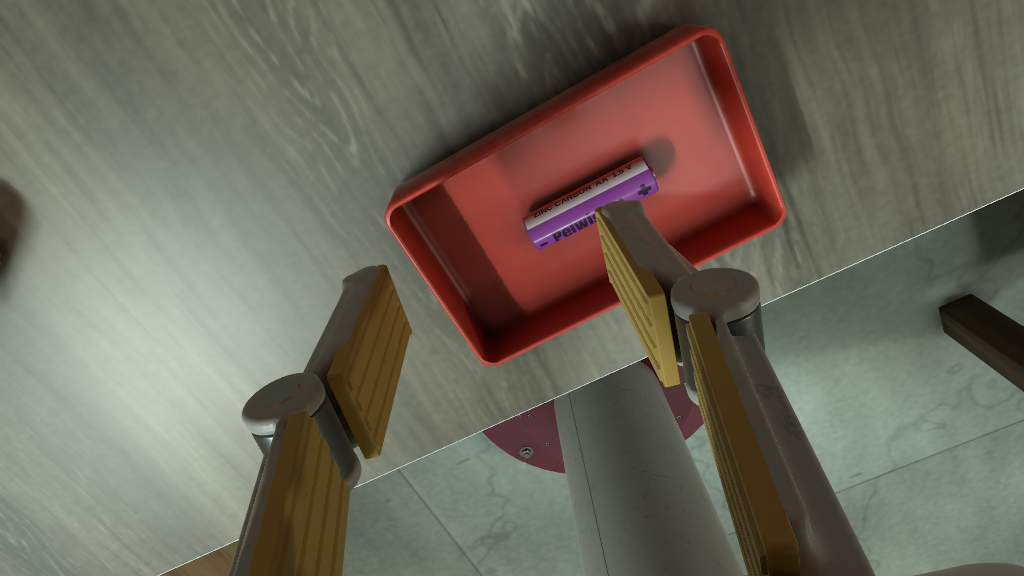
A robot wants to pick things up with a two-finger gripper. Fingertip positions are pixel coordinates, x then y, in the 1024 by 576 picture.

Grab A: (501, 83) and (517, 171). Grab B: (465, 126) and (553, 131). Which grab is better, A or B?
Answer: A

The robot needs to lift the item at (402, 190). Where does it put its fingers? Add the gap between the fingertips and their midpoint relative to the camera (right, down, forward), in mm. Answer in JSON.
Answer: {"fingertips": [[523, 90], [630, 294]], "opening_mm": 90, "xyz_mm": [26, -32, 234]}

